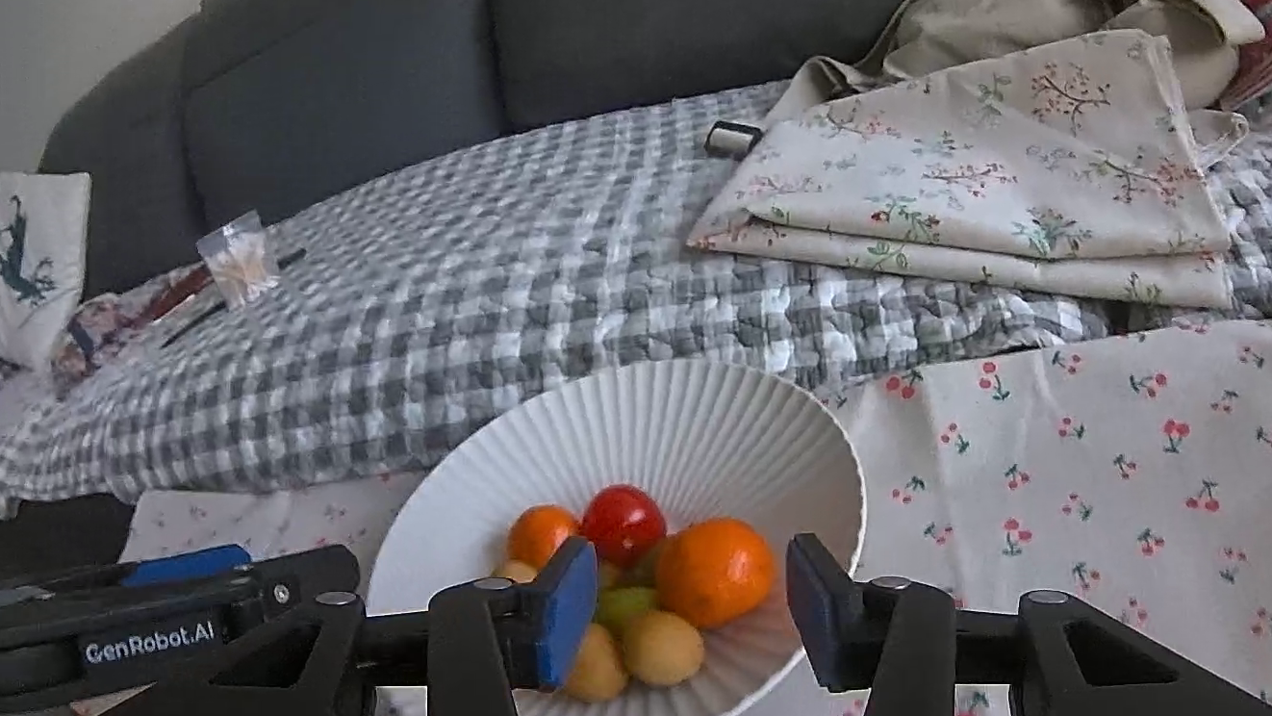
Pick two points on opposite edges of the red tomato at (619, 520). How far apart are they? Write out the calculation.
True span ~ 3.1 cm
Endpoints: (596, 494), (646, 550)
Span in the image = sqrt((646 - 596)**2 + (550 - 494)**2) = 75 px
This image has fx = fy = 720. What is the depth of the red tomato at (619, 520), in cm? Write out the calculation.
Depth = focal length * true span / span in the image = 720 * 3.1 / 75 = 29.8 cm
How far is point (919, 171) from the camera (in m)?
0.411
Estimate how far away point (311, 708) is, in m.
0.060
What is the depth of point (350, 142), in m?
0.858
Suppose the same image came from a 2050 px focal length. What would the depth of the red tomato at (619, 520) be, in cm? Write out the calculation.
Depth = focal length * true span / span in the image = 2050 * 3.1 / 75 = 84.7 cm
